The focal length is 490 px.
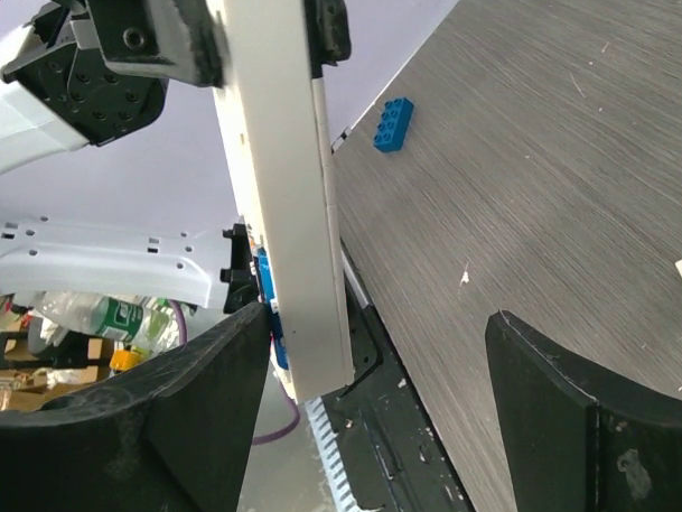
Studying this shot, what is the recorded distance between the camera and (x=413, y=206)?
1.747 feet

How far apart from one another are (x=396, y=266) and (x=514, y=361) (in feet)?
1.339

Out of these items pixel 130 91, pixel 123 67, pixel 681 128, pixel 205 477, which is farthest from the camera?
pixel 681 128

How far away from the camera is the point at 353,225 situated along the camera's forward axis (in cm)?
60.1

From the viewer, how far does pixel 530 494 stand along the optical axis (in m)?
0.099

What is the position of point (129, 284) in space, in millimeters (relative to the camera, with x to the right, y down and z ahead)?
(-181, 24, 436)

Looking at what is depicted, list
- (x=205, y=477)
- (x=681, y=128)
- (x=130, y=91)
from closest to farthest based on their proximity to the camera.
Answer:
1. (x=205, y=477)
2. (x=130, y=91)
3. (x=681, y=128)

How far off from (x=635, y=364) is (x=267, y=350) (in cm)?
28.2

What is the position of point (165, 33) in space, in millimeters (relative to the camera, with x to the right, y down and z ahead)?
(-44, -57, 127)

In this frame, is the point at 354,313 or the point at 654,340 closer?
the point at 654,340

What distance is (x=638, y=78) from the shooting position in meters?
0.382

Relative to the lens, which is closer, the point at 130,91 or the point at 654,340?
the point at 130,91

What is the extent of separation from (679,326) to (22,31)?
43.9 cm

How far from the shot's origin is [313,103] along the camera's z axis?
117mm

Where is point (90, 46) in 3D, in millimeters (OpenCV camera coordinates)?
(-83, -69, 168)

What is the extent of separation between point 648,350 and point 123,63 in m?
0.338

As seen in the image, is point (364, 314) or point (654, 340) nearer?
point (654, 340)

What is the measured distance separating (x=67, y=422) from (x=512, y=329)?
0.092m

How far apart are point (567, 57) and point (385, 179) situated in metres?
0.236

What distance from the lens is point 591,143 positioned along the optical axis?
1.293ft

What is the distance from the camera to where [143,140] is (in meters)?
0.701

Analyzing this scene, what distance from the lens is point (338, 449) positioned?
47.9 cm

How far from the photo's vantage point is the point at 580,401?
0.073 meters
